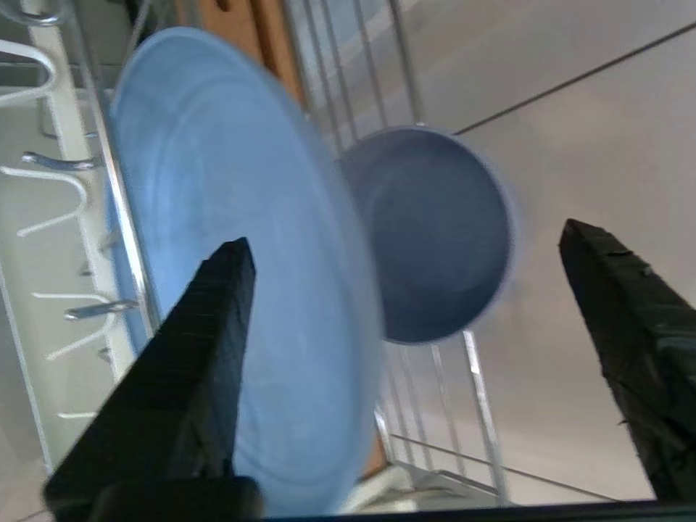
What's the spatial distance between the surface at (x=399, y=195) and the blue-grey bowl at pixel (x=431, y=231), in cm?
2.5 cm
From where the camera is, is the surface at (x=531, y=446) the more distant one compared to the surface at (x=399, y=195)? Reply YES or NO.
YES
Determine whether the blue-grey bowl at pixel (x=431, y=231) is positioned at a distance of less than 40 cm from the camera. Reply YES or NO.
YES
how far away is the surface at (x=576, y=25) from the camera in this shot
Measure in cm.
26.7 cm
